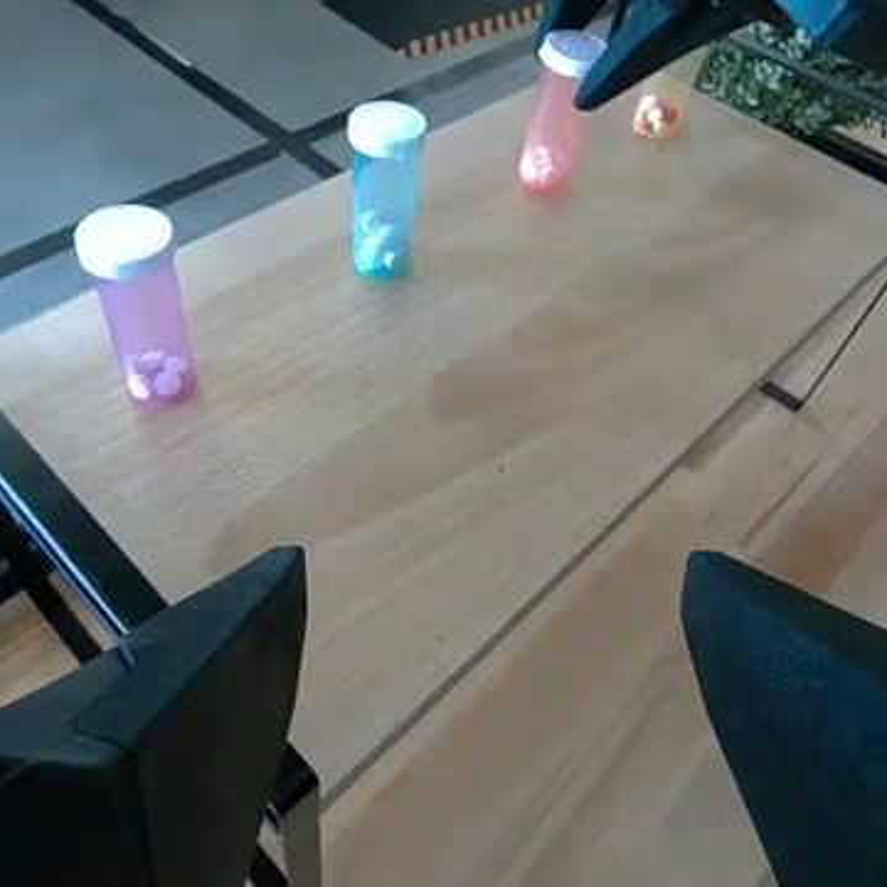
the move, not forward, that aims the claw at the white ribbed cap located at 572,48?
A. right: 1.7 inches; up: 3.9 inches
B. left: 1.7 inches; down: 3.9 inches
C. right: 1.7 inches; down: 3.9 inches
D. left: 1.7 inches; up: 3.9 inches
Answer: A.
From the camera, how far is the white ribbed cap located at 572,48?
A. 2.3 inches
B. 4.0 inches
C. 7.1 inches
D. 12.5 inches
Answer: D.
How much should the claw move across and up or down to aim at the pink bottle located at 124,237?
A. right: 3.9 inches; up: 1.4 inches
B. left: 3.9 inches; down: 1.4 inches
C. left: 3.9 inches; up: 1.4 inches
D. right: 3.9 inches; down: 1.4 inches
Answer: C.
